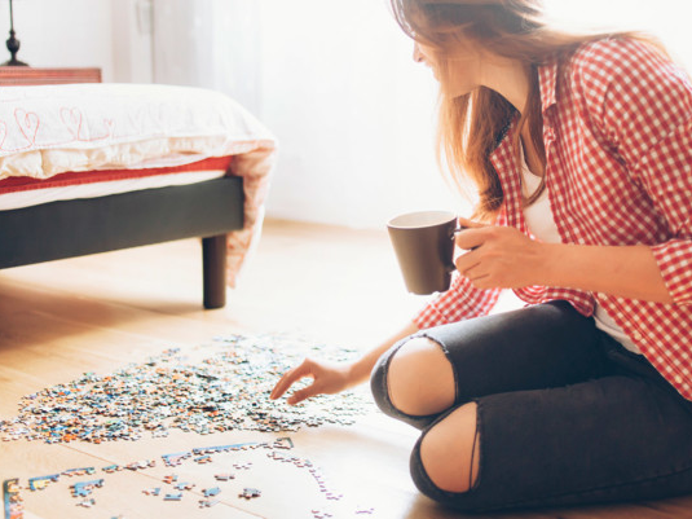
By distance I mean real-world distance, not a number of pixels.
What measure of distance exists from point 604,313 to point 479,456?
381 mm

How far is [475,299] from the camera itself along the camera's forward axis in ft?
5.20

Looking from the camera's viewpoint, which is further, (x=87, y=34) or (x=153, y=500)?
(x=87, y=34)

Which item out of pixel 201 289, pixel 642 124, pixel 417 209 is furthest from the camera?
pixel 417 209

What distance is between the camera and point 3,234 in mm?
1982

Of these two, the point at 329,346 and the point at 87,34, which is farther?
the point at 87,34

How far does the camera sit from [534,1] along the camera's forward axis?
4.12 feet

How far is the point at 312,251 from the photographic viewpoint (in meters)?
3.35

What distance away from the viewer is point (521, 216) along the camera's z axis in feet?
4.81

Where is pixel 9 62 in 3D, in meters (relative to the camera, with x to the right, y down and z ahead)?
(-1.41, -0.83, 3.82)

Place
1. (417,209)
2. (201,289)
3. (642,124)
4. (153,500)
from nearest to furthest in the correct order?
(642,124)
(153,500)
(201,289)
(417,209)

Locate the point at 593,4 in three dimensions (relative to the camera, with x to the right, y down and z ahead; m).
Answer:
(0.84, -0.87, 2.97)

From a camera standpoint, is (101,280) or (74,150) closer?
(74,150)

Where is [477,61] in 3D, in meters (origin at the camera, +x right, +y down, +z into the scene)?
(0.20, -0.30, 1.32)

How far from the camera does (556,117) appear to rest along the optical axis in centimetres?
128

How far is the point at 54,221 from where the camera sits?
6.81 ft

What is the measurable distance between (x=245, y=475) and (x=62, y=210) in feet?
3.07

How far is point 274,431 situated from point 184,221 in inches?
34.7

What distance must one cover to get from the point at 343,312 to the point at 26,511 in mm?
1244

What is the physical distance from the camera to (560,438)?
3.97ft

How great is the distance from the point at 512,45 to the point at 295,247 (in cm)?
223

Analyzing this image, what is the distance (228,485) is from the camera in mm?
1401

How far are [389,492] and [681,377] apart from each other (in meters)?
0.47
